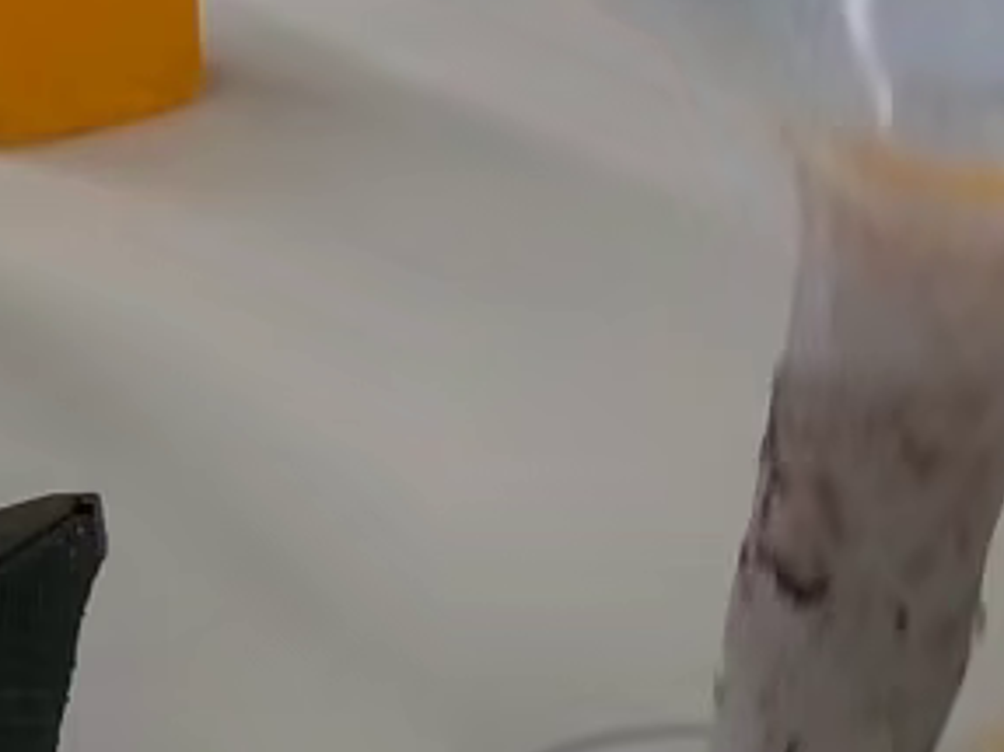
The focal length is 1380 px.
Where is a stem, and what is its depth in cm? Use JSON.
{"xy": [946, 292], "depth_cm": 7.0}
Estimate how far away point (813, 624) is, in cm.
8.7
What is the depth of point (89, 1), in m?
0.281
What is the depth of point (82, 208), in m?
0.261
